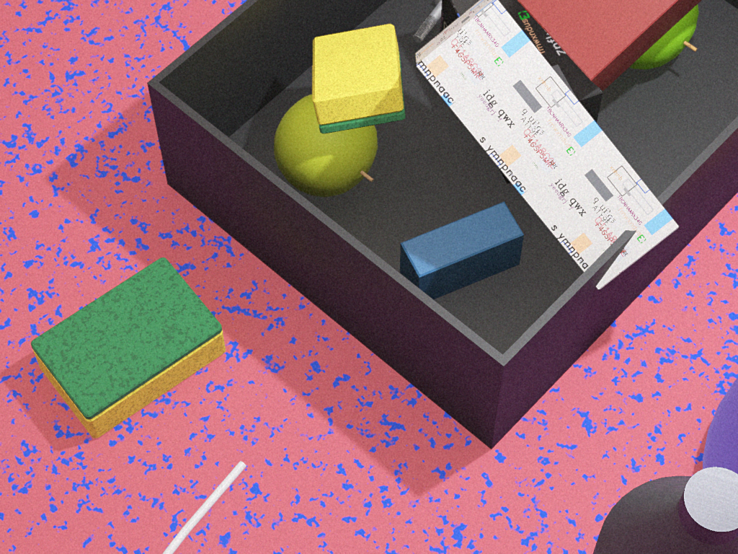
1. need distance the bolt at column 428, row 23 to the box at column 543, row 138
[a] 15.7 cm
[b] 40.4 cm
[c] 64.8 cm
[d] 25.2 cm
d
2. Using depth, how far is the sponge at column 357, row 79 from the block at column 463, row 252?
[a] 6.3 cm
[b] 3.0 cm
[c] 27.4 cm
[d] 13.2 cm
d
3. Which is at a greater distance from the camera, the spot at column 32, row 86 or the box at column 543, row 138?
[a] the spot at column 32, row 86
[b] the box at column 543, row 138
a
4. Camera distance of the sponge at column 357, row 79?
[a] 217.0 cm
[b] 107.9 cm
b
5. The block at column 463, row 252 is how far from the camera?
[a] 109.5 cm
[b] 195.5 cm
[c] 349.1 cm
a
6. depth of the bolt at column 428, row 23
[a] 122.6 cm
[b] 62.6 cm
a
